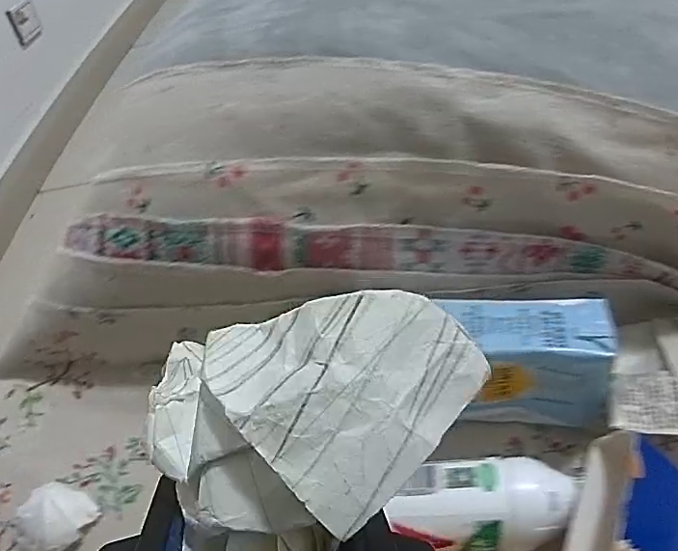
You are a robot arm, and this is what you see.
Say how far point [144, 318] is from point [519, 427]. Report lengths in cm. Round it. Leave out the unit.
19
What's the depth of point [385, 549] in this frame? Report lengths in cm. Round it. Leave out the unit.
9
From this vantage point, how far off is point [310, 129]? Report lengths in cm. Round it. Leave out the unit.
25
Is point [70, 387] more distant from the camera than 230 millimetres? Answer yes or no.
yes
